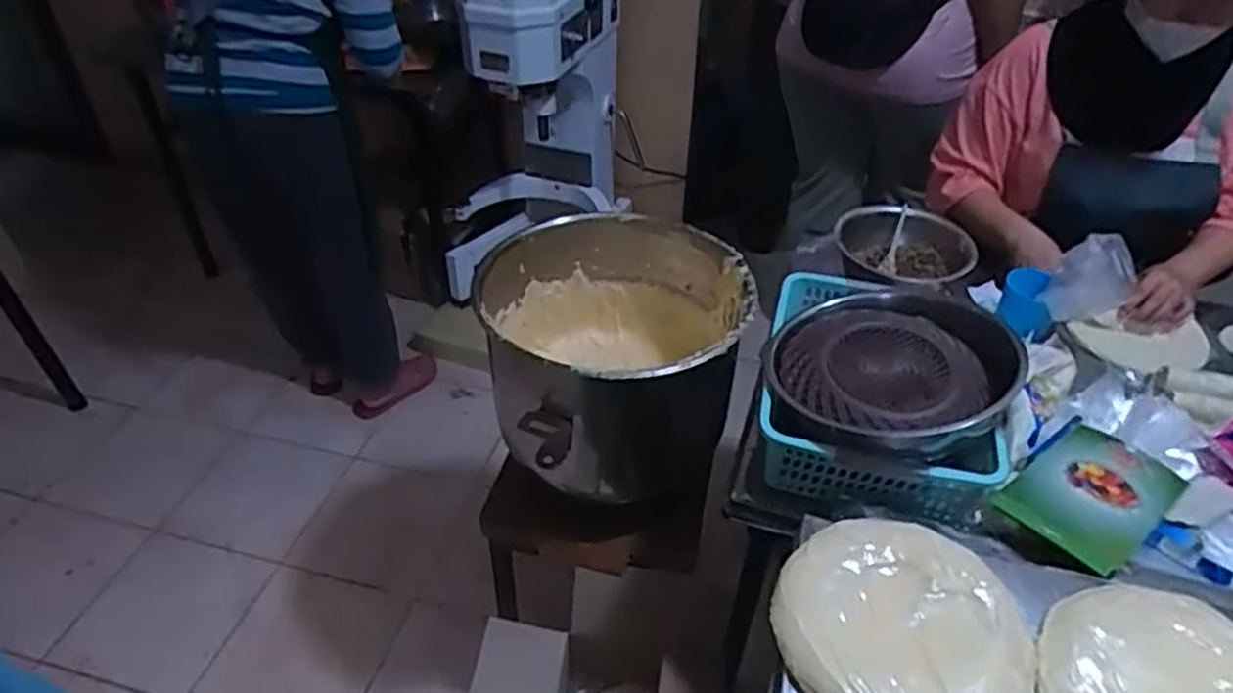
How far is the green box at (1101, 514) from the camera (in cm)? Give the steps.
Endpoints: (1033, 457), (1150, 532)
Actual span ≈ 13.9 cm
Span in pixels = √((1150 - 1033)² + (532 - 457)²) = 139 px
Focal length ≈ 780 px
Depth = focal length × actual span / span in pixels = 780 × 13.9 / 139 = 78.0 cm
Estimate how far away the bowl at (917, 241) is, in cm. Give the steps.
Endpoints: (834, 242), (977, 247)
Actual span ≈ 20.3 cm
Span in pixels = √((977 - 834)² + (247 - 242)²) = 143 px
Depth = focal length × actual span / span in pixels = 780 × 20.3 / 143 = 110.7 cm
